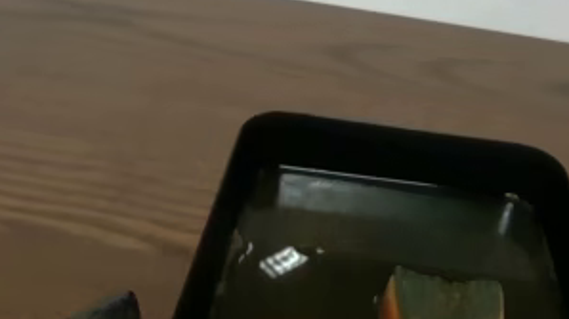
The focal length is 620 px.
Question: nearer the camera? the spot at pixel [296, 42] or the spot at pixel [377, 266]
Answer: The spot at pixel [377, 266]

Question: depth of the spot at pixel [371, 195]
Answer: 37.1cm

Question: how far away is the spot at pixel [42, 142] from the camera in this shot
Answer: 39.9cm

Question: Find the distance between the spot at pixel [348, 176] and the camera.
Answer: 38.1cm

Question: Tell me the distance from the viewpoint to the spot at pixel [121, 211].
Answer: 35.5cm

